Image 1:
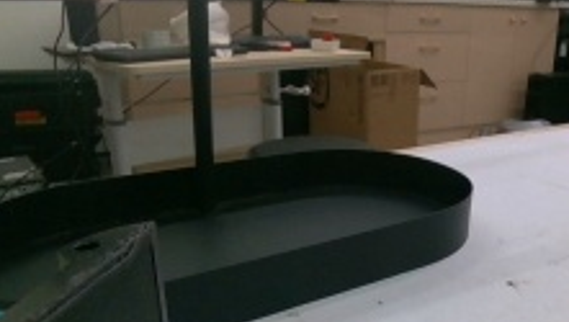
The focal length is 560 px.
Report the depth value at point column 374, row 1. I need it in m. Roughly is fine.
2.8
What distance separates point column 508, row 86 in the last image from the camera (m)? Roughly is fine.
3.2
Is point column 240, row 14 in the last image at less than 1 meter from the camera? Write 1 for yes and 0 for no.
0
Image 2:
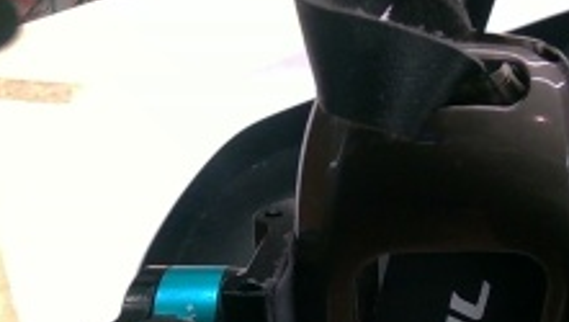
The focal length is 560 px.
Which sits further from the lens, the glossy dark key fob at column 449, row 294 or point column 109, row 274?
point column 109, row 274
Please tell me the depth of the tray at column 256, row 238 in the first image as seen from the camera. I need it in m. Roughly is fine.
0.4
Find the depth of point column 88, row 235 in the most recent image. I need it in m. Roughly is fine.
0.3
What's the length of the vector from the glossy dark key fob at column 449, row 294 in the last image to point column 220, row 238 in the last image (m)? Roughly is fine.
0.2
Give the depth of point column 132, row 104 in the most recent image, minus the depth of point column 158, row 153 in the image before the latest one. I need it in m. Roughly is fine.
-1.7
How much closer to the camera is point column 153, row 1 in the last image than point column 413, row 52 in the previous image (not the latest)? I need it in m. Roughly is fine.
2.6
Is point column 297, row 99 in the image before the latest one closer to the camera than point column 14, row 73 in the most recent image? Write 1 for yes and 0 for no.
0
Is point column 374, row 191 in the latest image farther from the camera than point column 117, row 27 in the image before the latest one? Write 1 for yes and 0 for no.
0
